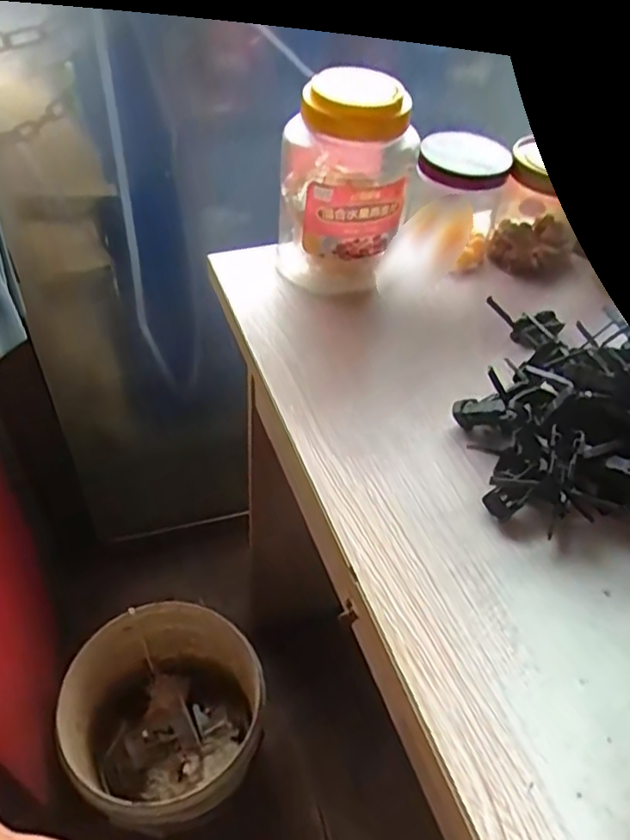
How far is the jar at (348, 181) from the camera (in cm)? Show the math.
Edges: (353, 67), (344, 294)
Physical size ~ 20.1 cm
Size in pixels = sqrt((353 - 344)**2 + (294 - 67)**2) = 227 px
Focal length ~ 640 px
Distance = focal length * physical size / size in pixels = 640 * 20.1 / 227 = 56.7 cm
